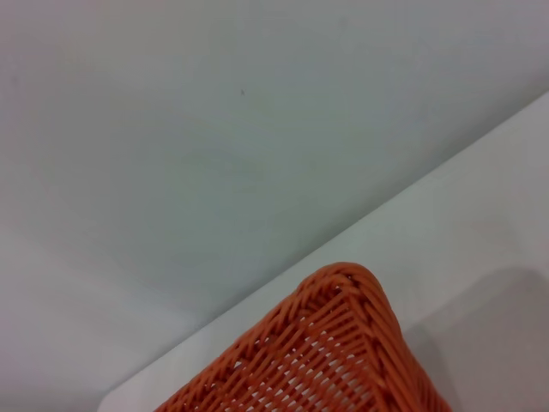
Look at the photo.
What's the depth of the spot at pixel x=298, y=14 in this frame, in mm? 373mm
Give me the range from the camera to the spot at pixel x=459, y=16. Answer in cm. 37.7cm
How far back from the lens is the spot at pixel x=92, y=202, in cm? 49.1cm
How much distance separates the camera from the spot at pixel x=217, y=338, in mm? 594mm
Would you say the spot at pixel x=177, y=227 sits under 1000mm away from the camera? yes
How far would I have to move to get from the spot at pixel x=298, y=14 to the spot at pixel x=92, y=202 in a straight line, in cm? 26.0cm
